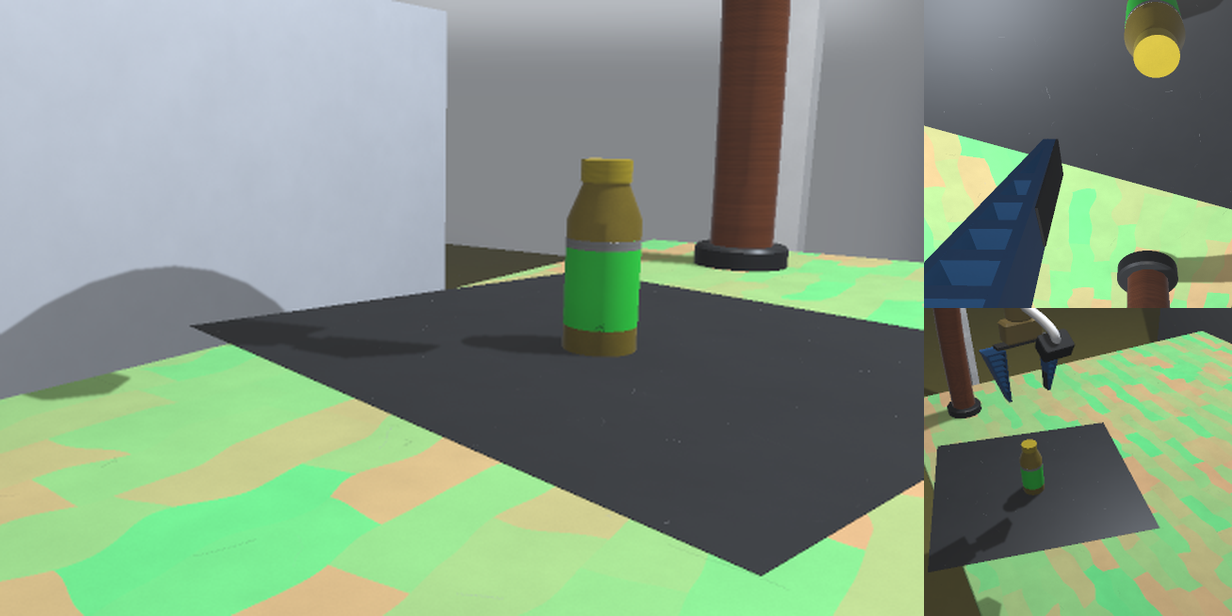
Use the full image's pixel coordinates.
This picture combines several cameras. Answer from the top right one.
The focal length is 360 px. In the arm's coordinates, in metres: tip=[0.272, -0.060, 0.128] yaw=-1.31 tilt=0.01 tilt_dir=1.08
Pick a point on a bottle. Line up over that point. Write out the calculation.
Bottle: pixel (1154, 28)
Going straight down, the gripper lands at: (1147, 46)
Gap right in the picture ≈ 0.004 m
Gap up in the picture ≈ 0.008 m
Picture right, in the arm's axes = (cos(yaw), sin(yaw)) = (cos(-1.31), sin(-1.31)) = (0.258, -0.966)
Picture up, in the arm's axes = (-sin(yaw), cos(yaw)) = (0.966, 0.258)
Move = gap right * picture right + gap up * picture up = 0.004 * (0.258, -0.966) + 0.008 * (0.966, 0.258) = (0.009, -0.002) m
New position = tip + move = (0.272, -0.060) + (0.009, -0.002) = (0.281, -0.062) m
Length of the move = sqrt(0.009^2 + (-0.002)^2) = 0.009 m
Lined up before moving (within 0.02 m)? 0.009 < 0.02, so yes
